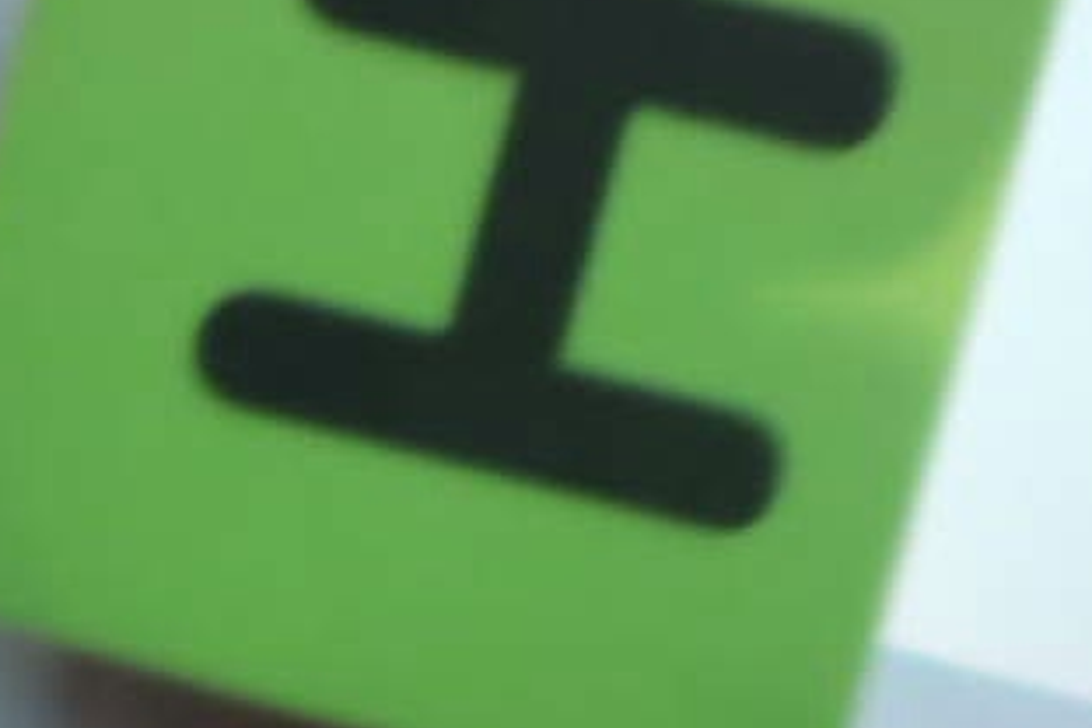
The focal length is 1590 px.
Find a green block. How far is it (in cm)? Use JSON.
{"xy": [505, 141], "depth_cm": 8.0}
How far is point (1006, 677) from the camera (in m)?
0.131
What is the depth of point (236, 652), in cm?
8.2
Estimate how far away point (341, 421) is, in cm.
8.1
